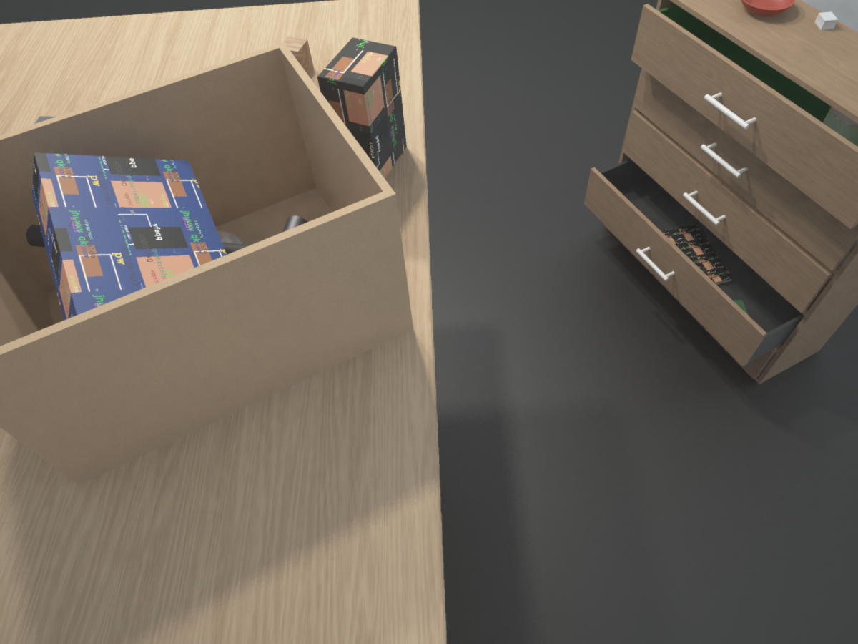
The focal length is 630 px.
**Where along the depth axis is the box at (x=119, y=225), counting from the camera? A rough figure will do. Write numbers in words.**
Sixty-two centimetres

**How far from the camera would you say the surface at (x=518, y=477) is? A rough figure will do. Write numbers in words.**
One hundred fifty-eight centimetres

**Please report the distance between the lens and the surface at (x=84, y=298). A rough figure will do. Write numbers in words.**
Fifty-five centimetres

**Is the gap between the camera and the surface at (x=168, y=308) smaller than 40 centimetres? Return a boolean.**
False

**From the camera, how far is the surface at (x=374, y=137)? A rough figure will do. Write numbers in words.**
Eighty-five centimetres

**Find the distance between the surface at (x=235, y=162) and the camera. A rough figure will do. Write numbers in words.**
Eighty-two centimetres

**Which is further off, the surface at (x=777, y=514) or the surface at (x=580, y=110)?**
The surface at (x=580, y=110)

